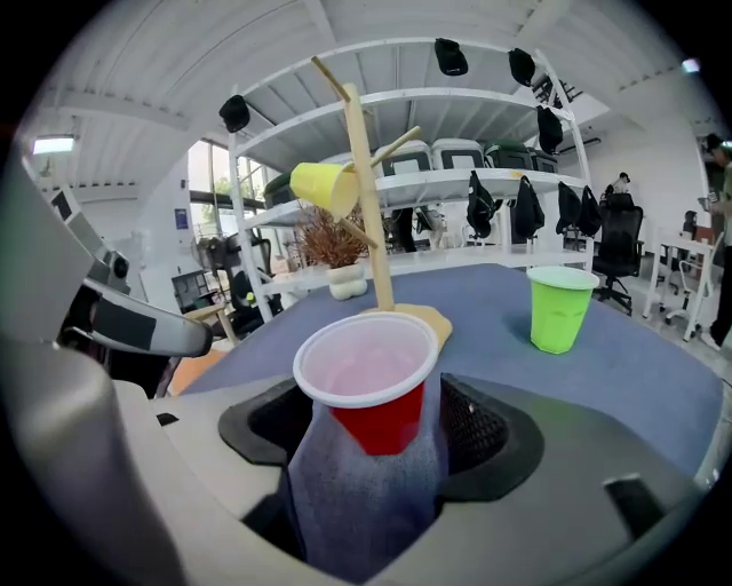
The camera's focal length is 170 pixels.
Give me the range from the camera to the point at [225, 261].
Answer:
129.4 centimeters
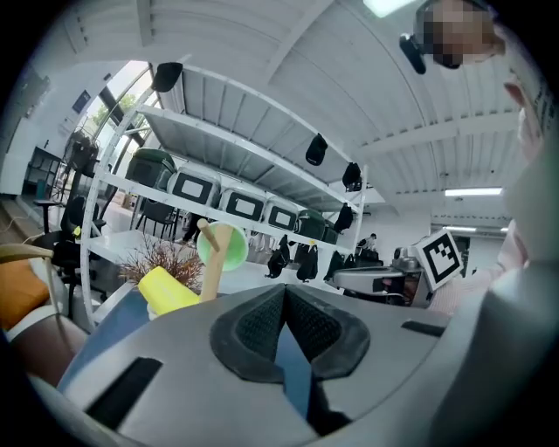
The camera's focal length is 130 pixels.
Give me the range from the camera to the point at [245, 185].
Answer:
83.9 centimeters
